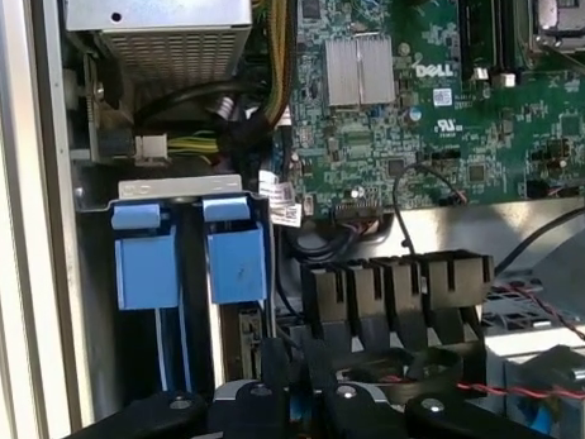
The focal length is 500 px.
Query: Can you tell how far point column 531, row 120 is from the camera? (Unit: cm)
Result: 35.9 cm.
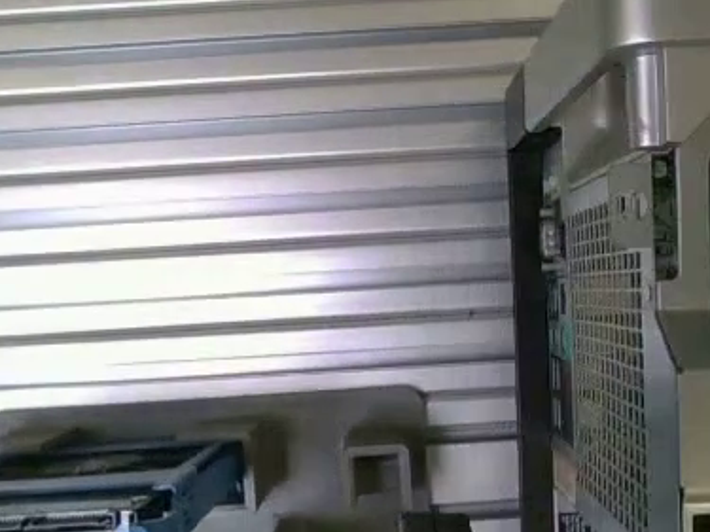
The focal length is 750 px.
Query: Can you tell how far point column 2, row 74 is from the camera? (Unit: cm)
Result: 37.8 cm.
